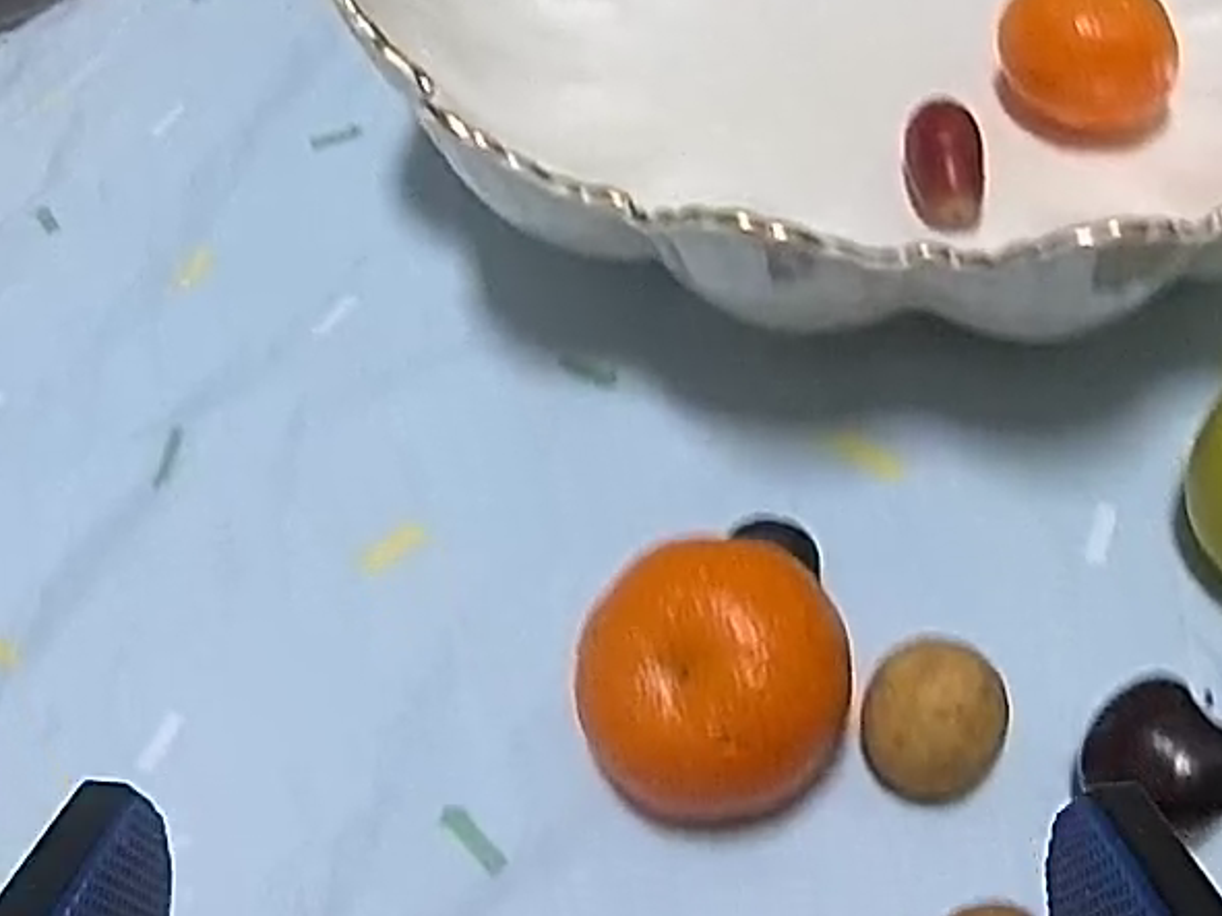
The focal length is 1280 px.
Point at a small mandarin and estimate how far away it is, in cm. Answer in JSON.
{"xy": [1086, 52], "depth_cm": 28.1}
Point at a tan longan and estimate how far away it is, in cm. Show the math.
Position in the image: (933, 716)
Edge pixels: (934, 637), (934, 803)
Apparent size = 803 - 637 = 166 px
Actual size: about 2.9 cm
Distance from the camera = focal length * actual size / apparent size = 1280 * 2.9 / 166 = 22.4 cm
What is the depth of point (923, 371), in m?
0.272
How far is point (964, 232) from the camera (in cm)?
28.7
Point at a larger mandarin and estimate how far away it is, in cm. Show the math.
Position in the image: (714, 675)
Edge pixels: (711, 536), (711, 830)
Apparent size = 830 - 536 = 294 px
Actual size: about 4.9 cm
Distance from the camera = focal length * actual size / apparent size = 1280 * 4.9 / 294 = 21.3 cm
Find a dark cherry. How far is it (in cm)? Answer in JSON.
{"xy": [1165, 747], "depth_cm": 19.4}
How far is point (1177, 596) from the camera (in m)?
0.231
